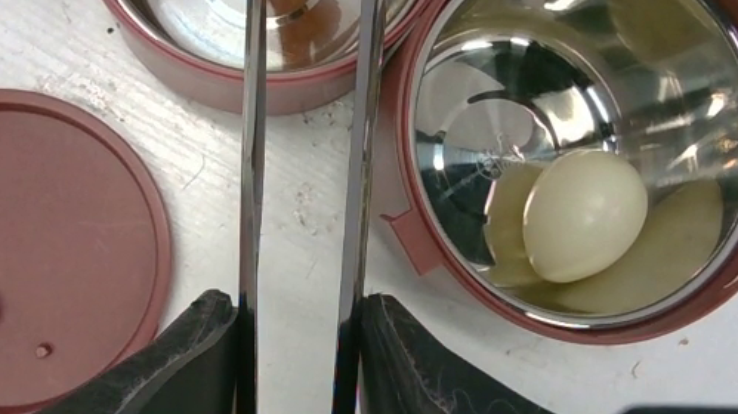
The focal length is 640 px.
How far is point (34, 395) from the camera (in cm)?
28.1
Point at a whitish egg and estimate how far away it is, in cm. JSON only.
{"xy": [586, 213], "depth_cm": 26.8}
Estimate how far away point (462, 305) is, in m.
0.306
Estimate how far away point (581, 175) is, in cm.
27.1
